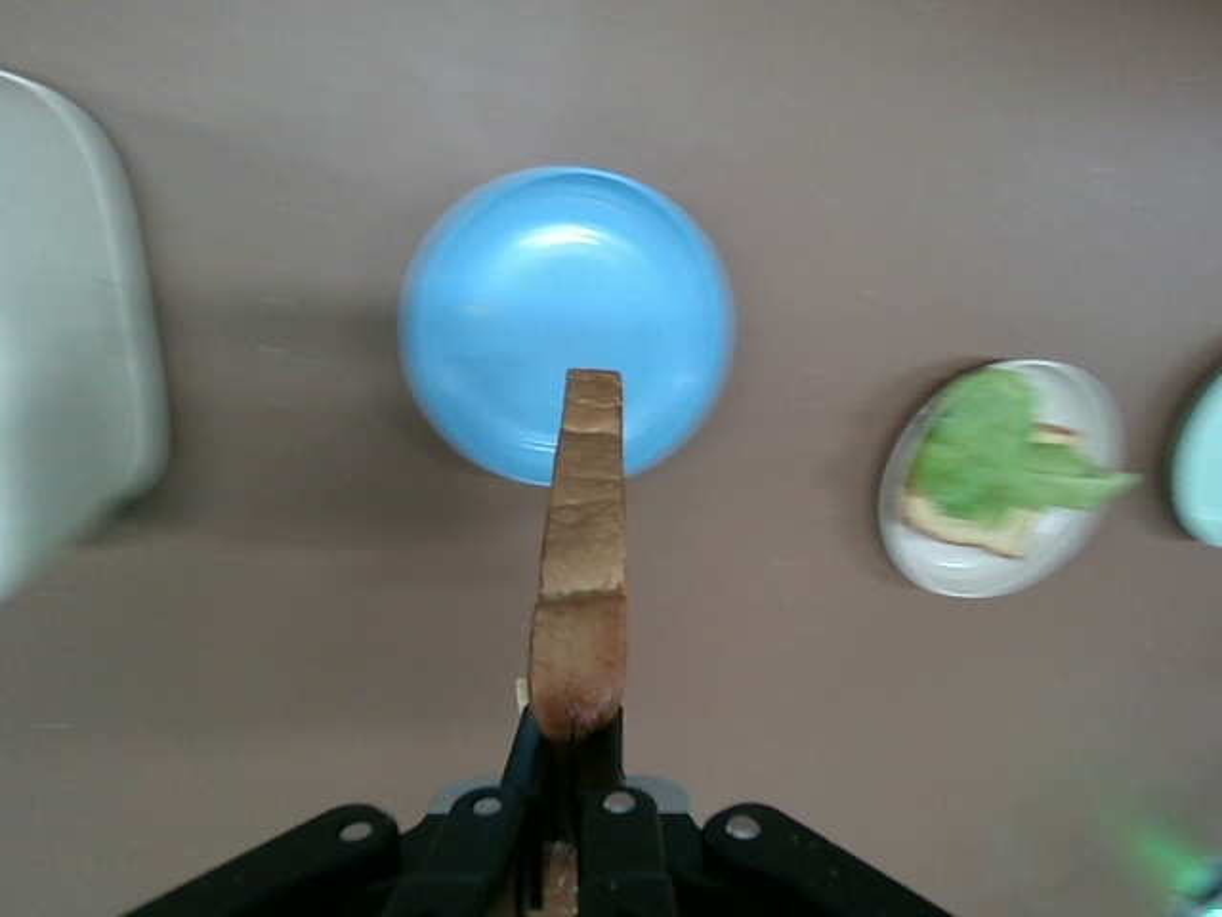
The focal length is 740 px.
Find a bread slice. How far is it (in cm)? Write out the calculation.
Pixel: (583, 554)
Edges: (541, 556), (625, 556)
Size in pixels = 625 - 541 = 84 px
Actual size: about 1.9 cm
Depth = focal length * actual size / size in pixels = 740 * 1.9 / 84 = 16.7 cm
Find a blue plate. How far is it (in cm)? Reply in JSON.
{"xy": [489, 318], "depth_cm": 46.2}
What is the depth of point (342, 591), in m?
0.513
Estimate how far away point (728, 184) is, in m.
0.475
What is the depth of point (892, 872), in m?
0.749
